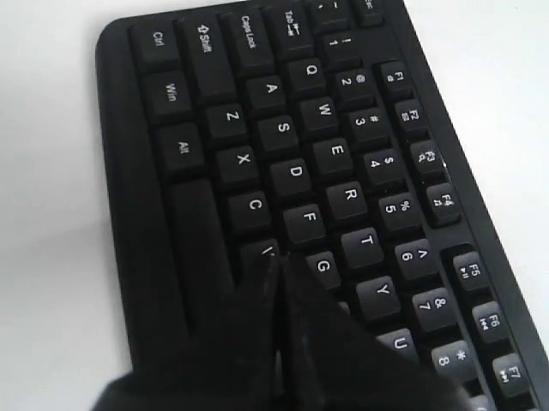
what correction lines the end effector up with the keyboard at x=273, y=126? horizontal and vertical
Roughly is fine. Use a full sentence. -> Depth aside, aligning with the keyboard at x=273, y=126 needs a move of 0cm left and 4cm up.
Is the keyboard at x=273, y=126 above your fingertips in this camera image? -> Yes.
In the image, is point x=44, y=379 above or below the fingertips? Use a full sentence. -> Point x=44, y=379 appears below the fingertips in the image.
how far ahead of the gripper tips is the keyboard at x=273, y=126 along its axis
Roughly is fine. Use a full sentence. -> Along the tool axis, the keyboard at x=273, y=126 sits beyond the tool tip by 7cm.
